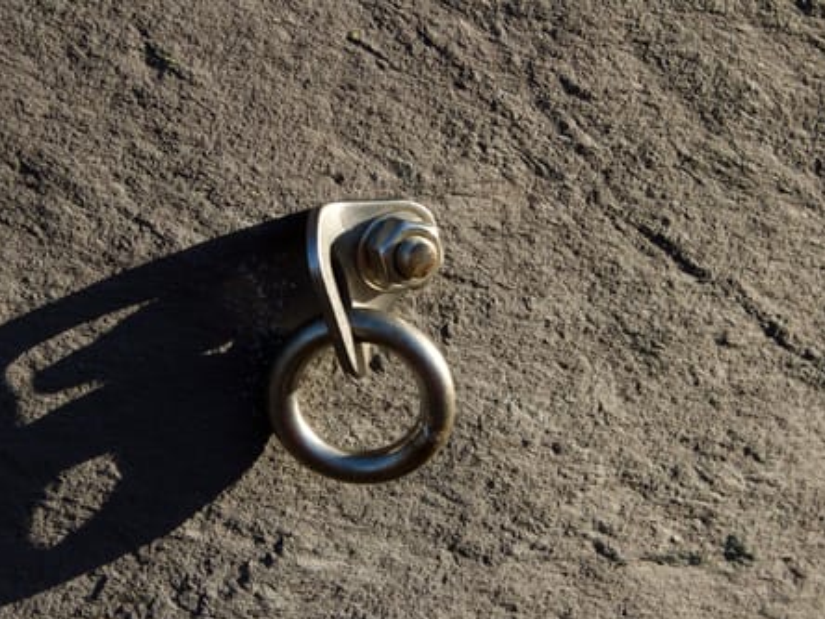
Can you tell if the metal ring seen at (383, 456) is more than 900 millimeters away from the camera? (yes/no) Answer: No
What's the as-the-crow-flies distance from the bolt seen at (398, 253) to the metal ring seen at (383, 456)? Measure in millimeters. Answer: 68 millimeters
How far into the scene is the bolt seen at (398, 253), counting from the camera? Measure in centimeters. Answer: 58.5 centimeters
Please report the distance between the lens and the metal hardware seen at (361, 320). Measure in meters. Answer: 0.596 meters
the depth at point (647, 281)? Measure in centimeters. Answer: 64.2 centimeters
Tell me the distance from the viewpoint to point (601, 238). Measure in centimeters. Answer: 63.6 centimeters
